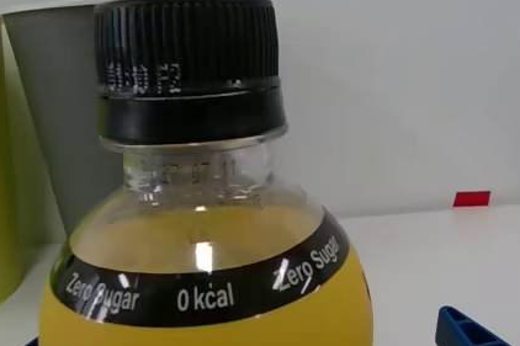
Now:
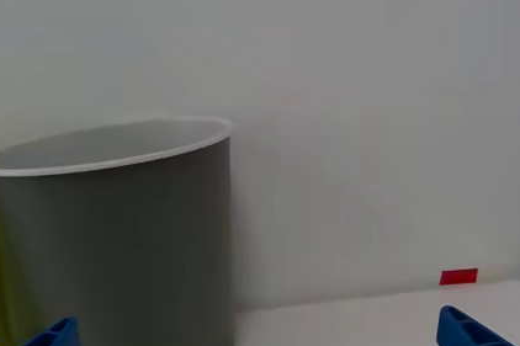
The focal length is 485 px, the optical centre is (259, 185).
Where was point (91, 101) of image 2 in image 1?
out of view
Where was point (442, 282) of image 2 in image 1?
[457, 204]
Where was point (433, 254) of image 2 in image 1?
[448, 174]
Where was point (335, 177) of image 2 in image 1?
[357, 87]
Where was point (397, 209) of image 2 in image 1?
[416, 125]
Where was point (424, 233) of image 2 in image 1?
[441, 151]
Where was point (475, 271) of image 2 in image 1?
[487, 194]
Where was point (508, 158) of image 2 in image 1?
out of view
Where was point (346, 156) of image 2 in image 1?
[370, 65]
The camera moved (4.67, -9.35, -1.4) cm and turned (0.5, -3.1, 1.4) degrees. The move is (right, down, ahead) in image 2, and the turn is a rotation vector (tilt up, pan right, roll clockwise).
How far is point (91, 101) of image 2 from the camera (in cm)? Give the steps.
Match in image 1: out of view, so can't triangulate
Depth by eye ≈ 46.2 cm
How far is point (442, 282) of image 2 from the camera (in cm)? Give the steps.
Match in image 1: (457, 204)
Lens distortion: small
With the camera's turn undone = (457, 204) rotated by (-0.5, 3.1, -1.4) degrees = (489, 203)
Parallax in y = 203 - 282 = -79 px
Pixels from centre = 203 - 185 = 18 px
Depth = (focal length · move down - pixels from centre · move ahead) / parallax = (485 · (-9.35) - 18 · (-1.4)) / (-79) = (-4534.75 - (-25.2)) / (-79) = -4509.55 / (-79) = 57.1 cm
